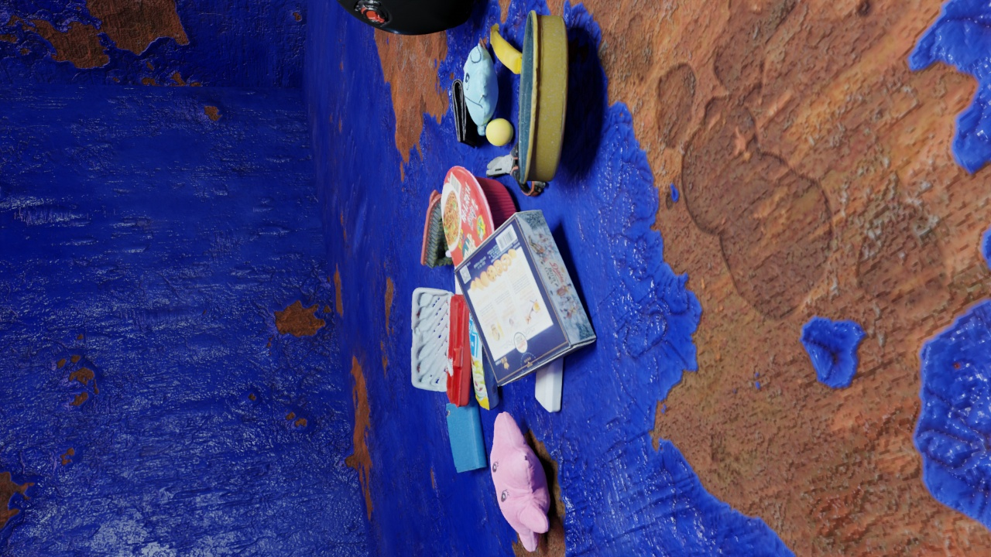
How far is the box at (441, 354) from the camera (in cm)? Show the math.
Edges: (449, 292), (449, 402)
True size across the view ≈ 19.9 cm
Size in the image = 402 − 292 = 110 px
Focal length ≈ 710 px
Distance from the camera = focal length × true size / size in the image = 710 × 19.9 / 110 = 128.4 cm
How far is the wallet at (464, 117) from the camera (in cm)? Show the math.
Edges: (454, 79), (470, 146)
True size across the view ≈ 11.0 cm
Size in the image = √((470 − 454)² + (146 − 79)²) = 69 px
Distance from the camera = focal length × true size / size in the image = 710 × 11.0 / 69 = 113.2 cm
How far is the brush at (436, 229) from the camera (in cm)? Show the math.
Edges: (432, 191), (443, 265)
True size across the view ≈ 14.3 cm
Size in the image = √((443 − 432)² + (265 − 191)²) = 75 px
Distance from the camera = focal length × true size / size in the image = 710 × 14.3 / 75 = 135.4 cm
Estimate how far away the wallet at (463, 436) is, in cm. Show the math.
Edges: (451, 403), (463, 472)
True size across the view ≈ 13.1 cm
Size in the image = √((463 − 451)² + (472 − 403)²) = 70 px
Distance from the camera = focal length × true size / size in the image = 710 × 13.1 / 70 = 132.9 cm
